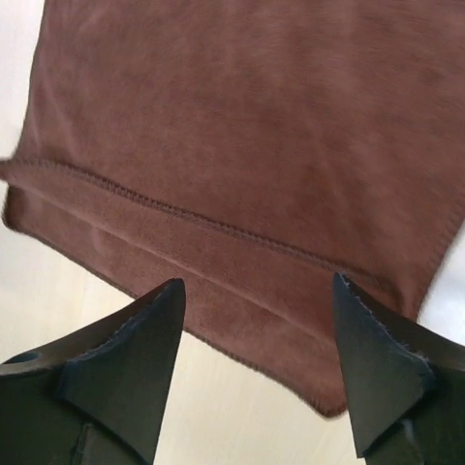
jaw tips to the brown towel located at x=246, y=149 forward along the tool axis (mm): 99
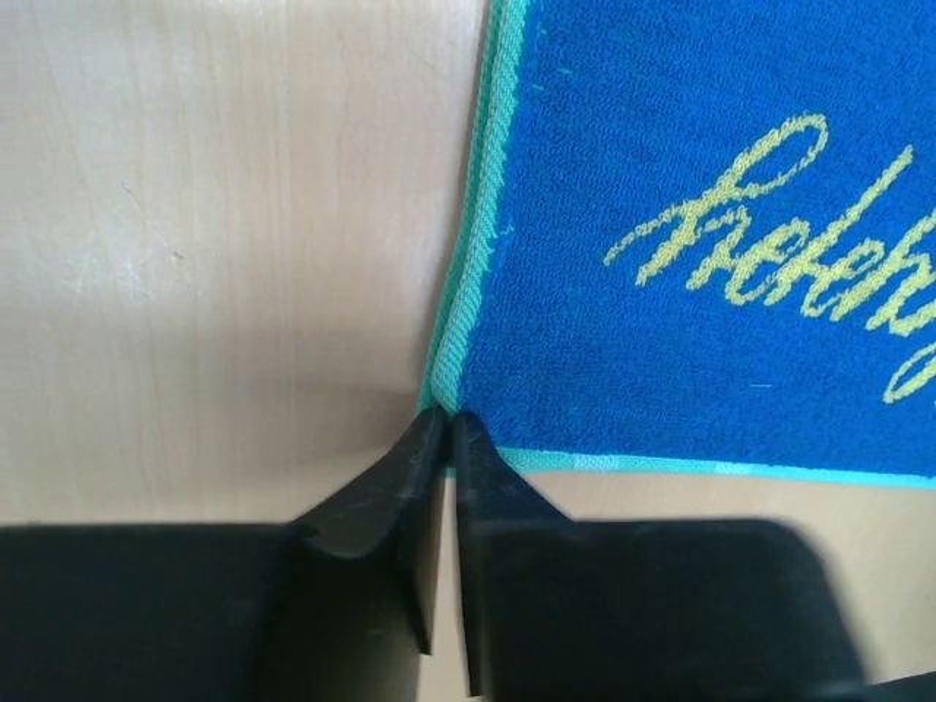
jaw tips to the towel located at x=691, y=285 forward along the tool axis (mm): 27
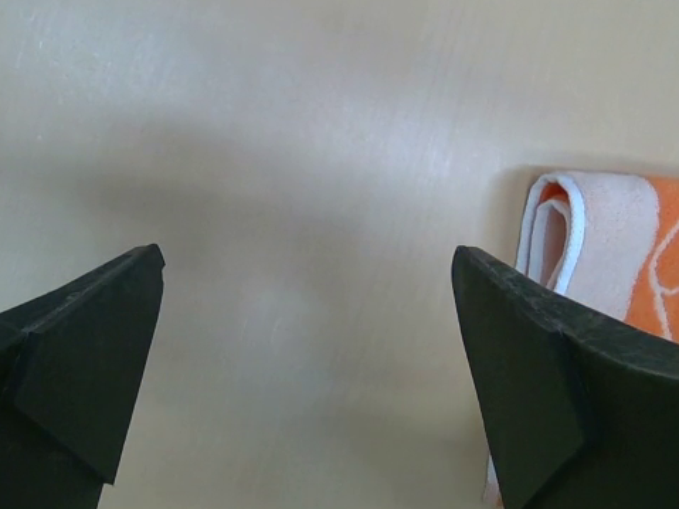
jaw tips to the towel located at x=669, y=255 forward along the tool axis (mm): 64
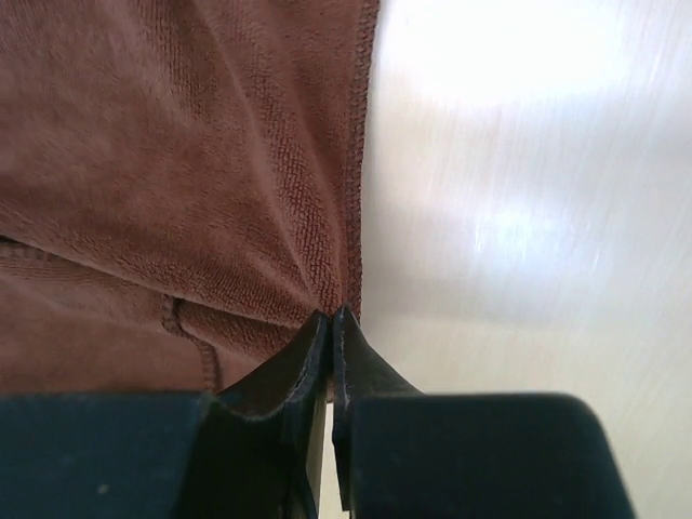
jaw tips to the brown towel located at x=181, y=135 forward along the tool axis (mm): 61
